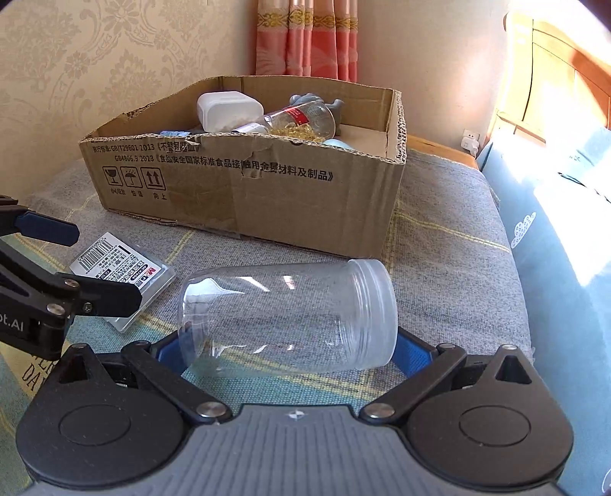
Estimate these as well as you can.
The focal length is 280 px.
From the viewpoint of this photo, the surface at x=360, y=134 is 320 mm away.
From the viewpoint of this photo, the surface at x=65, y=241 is 166 mm away.
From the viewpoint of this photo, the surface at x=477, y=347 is 145 mm away.
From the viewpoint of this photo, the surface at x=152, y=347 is 91 mm away.
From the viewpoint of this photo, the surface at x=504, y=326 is 153 mm away.
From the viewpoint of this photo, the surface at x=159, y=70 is 415 mm away.
